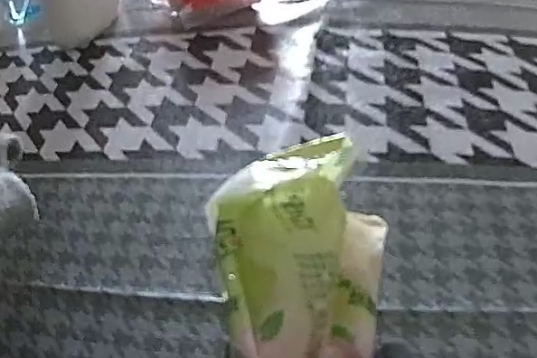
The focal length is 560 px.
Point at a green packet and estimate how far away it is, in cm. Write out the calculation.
Pixel: (298, 264)
Endpoints: (228, 336), (375, 315)
Size in pixels = √((375 - 228)² + (336 - 315)²) = 148 px
Actual size ≈ 2.9 cm
Depth = focal length · actual size / size in pixels = 560 · 2.9 / 148 = 11.0 cm
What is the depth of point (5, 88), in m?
0.289
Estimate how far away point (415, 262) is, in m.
0.183
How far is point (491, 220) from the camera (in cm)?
19.4
